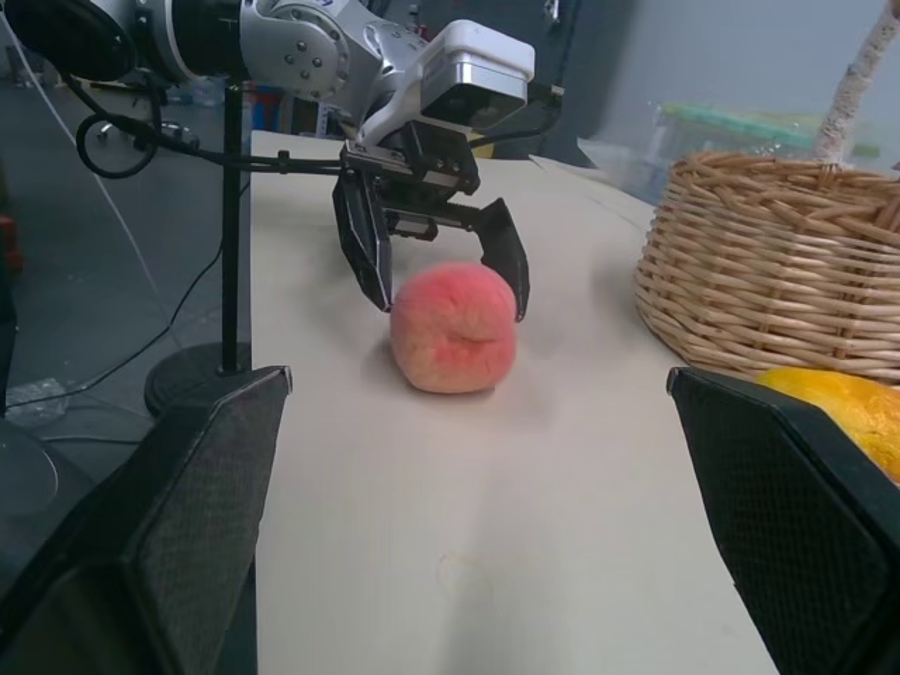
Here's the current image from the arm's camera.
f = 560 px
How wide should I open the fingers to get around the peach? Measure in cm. 5
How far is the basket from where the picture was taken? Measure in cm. 27
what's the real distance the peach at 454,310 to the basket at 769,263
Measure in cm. 16
